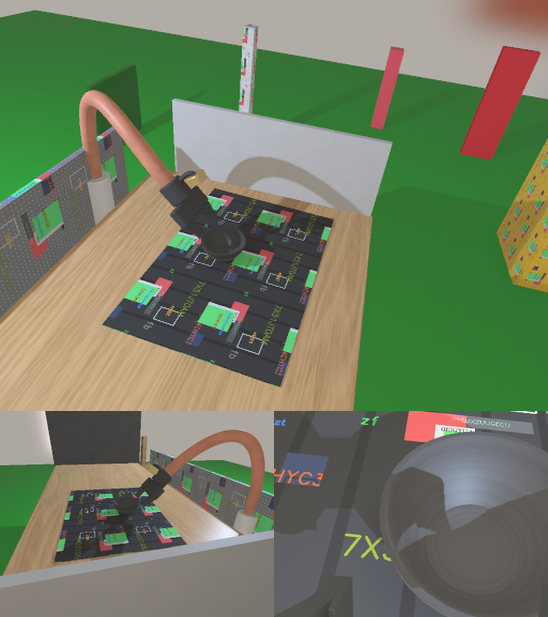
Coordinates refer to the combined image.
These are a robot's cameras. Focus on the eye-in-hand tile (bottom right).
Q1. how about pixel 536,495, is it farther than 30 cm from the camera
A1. No.

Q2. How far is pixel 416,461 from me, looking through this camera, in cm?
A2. ~18.5 cm.

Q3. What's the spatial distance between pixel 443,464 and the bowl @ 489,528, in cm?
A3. ~5.3 cm.

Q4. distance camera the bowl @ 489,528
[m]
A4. ~0.206 m.

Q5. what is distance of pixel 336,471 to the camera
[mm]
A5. ~233 mm.

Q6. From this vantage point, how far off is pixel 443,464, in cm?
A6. ~20.1 cm.

